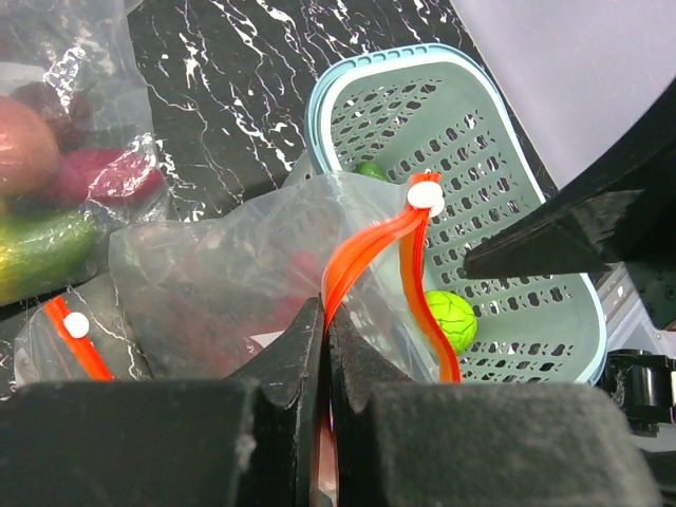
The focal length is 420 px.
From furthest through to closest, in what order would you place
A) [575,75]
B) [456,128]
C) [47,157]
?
[575,75] > [456,128] > [47,157]

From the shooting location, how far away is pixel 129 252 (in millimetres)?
327

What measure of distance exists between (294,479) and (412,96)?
361 millimetres

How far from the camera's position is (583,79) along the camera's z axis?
606mm

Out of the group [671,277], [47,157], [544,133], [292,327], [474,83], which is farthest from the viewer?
[544,133]

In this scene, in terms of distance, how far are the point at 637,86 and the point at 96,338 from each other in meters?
0.719

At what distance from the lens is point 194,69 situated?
424mm

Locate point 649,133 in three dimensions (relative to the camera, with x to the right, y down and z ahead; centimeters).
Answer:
(11.8, -4.5, 15.1)

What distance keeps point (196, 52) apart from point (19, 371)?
1.104 feet

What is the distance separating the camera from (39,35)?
0.263 m

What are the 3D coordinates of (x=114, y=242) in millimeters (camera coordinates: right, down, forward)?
(-170, -11, 323)

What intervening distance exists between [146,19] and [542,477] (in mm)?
503

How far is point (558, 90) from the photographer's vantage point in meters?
0.637

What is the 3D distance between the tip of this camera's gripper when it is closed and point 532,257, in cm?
10.5

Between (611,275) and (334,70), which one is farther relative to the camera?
(611,275)

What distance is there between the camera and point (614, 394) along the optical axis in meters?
0.434

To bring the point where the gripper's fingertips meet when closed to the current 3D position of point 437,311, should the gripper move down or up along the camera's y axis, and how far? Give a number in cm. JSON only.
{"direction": "down", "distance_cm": 3.5}

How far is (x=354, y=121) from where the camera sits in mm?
360

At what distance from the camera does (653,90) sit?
553 mm

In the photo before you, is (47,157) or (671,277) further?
(47,157)

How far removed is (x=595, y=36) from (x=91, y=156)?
65.5 centimetres

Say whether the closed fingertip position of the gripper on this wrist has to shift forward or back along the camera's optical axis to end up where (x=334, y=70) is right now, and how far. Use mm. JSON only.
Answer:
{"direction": "forward", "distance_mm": 133}

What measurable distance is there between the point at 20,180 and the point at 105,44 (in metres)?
0.117

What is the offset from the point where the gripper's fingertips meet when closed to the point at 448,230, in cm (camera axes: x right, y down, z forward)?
(12.8, -4.6, 29.4)

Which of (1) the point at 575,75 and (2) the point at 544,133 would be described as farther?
(2) the point at 544,133

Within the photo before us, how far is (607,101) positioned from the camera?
59.6 centimetres

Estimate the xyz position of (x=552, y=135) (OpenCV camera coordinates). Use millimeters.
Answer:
(364, -198, 673)
